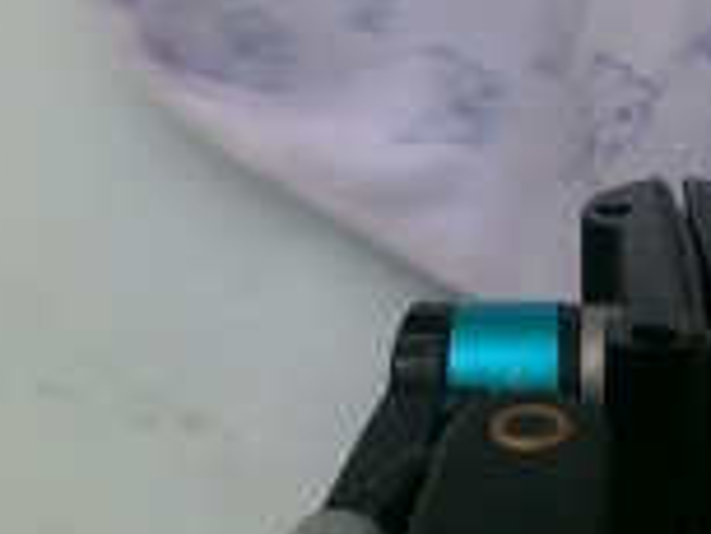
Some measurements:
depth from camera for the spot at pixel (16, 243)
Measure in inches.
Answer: 11.6 in.
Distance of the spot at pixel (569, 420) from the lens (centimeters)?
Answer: 7.4 cm.
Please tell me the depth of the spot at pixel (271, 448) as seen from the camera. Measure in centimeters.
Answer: 25.6 cm.
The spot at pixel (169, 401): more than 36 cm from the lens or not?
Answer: No.
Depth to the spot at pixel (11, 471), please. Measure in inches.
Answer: 11.1 in.
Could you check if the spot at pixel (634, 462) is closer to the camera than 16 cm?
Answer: Yes.
